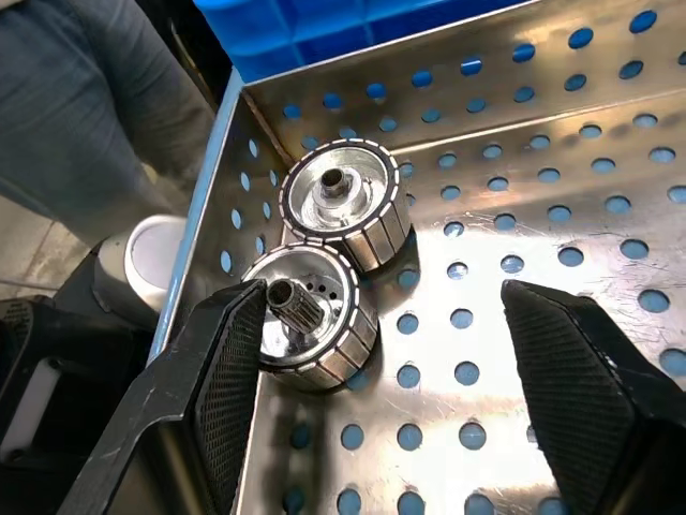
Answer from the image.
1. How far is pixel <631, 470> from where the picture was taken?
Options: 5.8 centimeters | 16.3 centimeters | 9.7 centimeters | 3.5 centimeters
5.8 centimeters
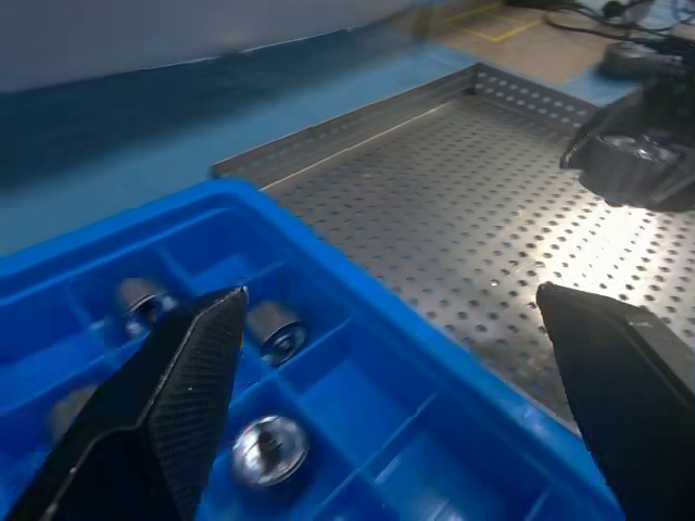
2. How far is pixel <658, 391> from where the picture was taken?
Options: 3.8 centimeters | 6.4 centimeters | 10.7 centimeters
6.4 centimeters
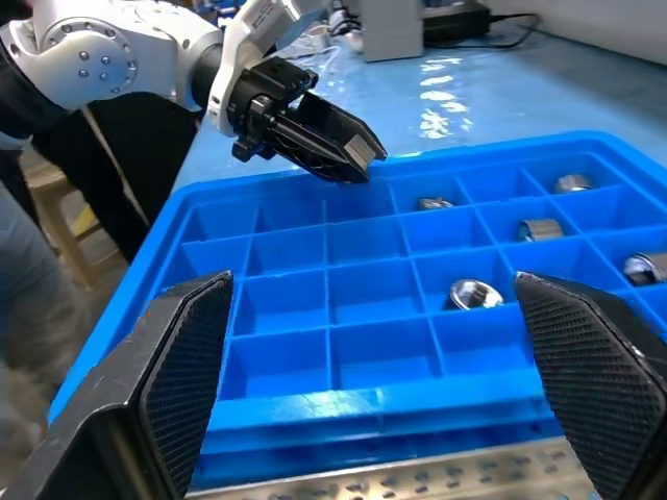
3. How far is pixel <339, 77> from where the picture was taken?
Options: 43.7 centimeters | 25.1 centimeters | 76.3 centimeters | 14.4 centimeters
76.3 centimeters
